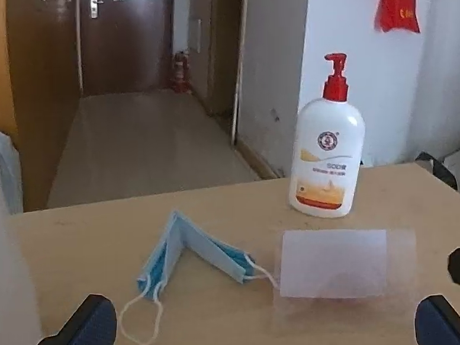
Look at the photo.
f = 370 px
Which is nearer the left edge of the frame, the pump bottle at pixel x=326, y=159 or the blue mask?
the blue mask
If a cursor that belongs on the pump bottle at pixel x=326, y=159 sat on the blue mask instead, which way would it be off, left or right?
left
